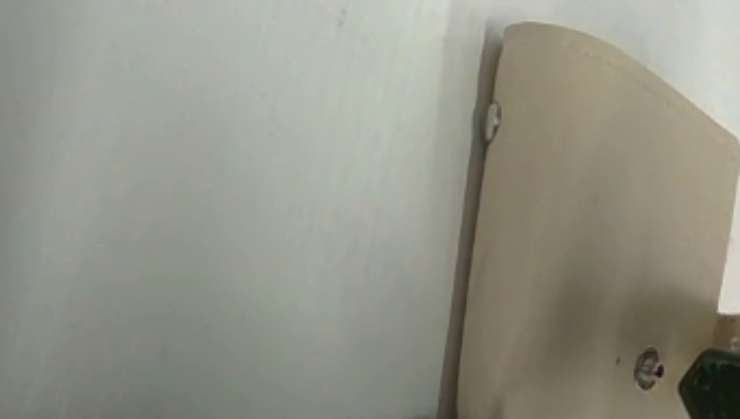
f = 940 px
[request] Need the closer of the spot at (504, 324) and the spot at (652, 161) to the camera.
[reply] spot at (504, 324)
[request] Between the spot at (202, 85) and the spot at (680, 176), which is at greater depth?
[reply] spot at (680, 176)
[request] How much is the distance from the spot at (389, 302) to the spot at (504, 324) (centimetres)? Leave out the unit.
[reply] 2.1
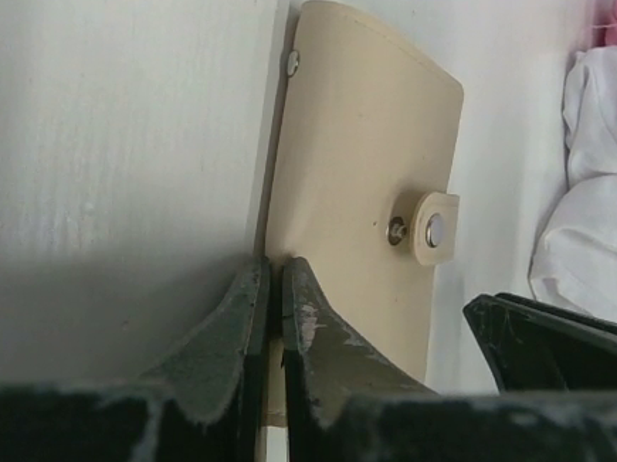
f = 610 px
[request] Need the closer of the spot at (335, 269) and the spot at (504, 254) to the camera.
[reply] spot at (335, 269)
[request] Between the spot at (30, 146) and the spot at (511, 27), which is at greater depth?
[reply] spot at (511, 27)
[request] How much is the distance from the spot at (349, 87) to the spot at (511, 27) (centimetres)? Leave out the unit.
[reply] 17.1
